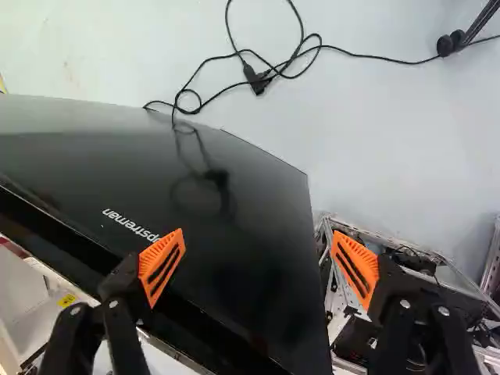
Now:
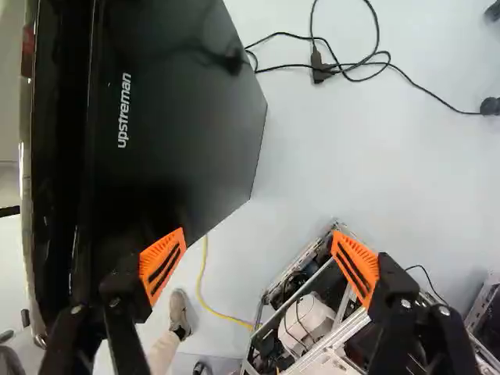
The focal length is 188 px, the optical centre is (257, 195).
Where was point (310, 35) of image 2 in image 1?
[235, 50]
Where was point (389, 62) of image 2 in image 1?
[321, 44]
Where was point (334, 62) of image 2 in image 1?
[267, 67]
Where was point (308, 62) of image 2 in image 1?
[244, 78]
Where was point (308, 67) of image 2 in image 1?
[244, 83]
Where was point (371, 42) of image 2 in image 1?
[296, 32]
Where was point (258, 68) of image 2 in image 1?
[202, 102]
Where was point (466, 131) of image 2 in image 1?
[428, 81]
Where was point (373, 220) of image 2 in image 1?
[361, 201]
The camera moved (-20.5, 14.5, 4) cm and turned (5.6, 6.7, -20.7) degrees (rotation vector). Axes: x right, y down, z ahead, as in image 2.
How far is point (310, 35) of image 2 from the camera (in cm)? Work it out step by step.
In image 1: (235, 50)
Lens distortion: small
Corrected for the turn = (235, 50) rotated by (-5.6, -6.7, 20.7) degrees = (262, 74)
Shift in x = 262 − 310 = -48 px
Pixels from centre = 262 − 257 = 5 px
Depth = (focal length × move right − pixels from centre × move ahead) ÷ shift = (188 × (-20.5) − 5 × 4) ÷ (-48) = (-3854 − 20) ÷ (-48) = -3874 ÷ (-48) = 80.7 cm
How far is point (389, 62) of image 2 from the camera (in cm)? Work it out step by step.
In image 1: (321, 44)
Lens distortion: small
Corrected for the turn = (321, 44) rotated by (-5.6, -6.7, 20.7) degrees = (335, 102)
Shift in x = 335 − 389 = -54 px
Pixels from centre = 335 − 257 = 78 px
Depth = (focal length × move right − pixels from centre × move ahead) ÷ shift = (188 × (-20.5) − 78 × 4) ÷ (-54) = (-3854 − 312) ÷ (-54) = -4166 ÷ (-54) = 77.1 cm
